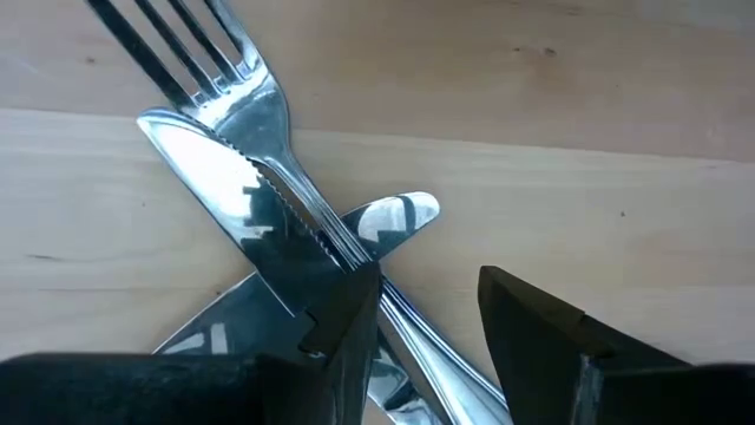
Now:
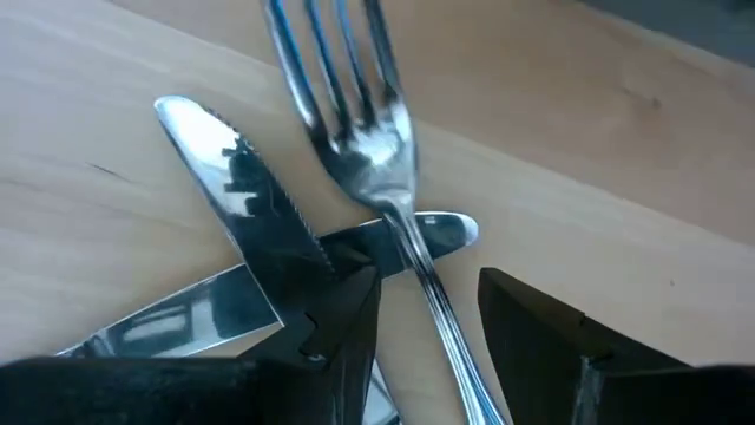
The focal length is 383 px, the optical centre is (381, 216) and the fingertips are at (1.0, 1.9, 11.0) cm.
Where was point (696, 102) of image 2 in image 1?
[589, 39]
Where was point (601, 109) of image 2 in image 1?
[498, 72]
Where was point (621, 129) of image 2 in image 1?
[524, 85]
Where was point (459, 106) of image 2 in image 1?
[359, 107]
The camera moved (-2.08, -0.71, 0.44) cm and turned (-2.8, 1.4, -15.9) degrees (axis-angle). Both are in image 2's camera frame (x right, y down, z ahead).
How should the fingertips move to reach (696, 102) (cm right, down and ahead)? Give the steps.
Match in image 1: (589, 39)
Lens distortion: small
Without the rotation = (589, 39) rotated by (2.8, -1.4, 15.9) degrees = (624, 82)
Shift in x = 624 - 696 = -72 px
Pixels from centre = 624 - 381 = 243 px
Depth = (focal length * move right - pixels from centre * move ahead) / shift = (383 * (-2.08) - 243 * 0.44) / (-72) = (-796.64 - 106.92) / (-72) = -903.56 / (-72) = 12.5 cm
Right of the camera = (x - centre x) * depth / focal length = (696 - 381) * 12.5 / 383 = 10.3 cm
Down from the camera = (y - centre y) * depth / focal length = (102 - 216) * 12.5 / 383 = -3.7 cm
From the fingertips = (right, down, depth) - fingertips = (10.3, -3.7, 12.5) - (1.0, 1.9, 11.0) = (9.3, -5.6, 1.5) cm
Between the fingers? no
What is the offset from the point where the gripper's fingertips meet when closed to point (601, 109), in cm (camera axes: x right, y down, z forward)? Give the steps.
Match in image 1: (498, 72)
Lens distortion: small
Without the rotation = (498, 72) rotated by (2.8, -1.4, 15.9) degrees = (528, 89)
Shift in x = 528 - 601 = -73 px
Pixels from centre = 528 - 381 = 147 px
Depth = (focal length * move right - pixels from centre * move ahead) / shift = (383 * (-2.08) - 147 * 0.44) / (-73) = (-796.64 - 64.68) / (-73) = -861.32 / (-73) = 11.8 cm
Right of the camera = (x - centre x) * depth / focal length = (601 - 381) * 11.8 / 383 = 6.8 cm
Down from the camera = (y - centre y) * depth / focal length = (109 - 216) * 11.8 / 383 = -3.3 cm
From the fingertips = (right, down, depth) - fingertips = (6.8, -3.3, 11.8) - (1.0, 1.9, 11.0) = (5.8, -5.2, 0.8) cm
Between the fingers? no
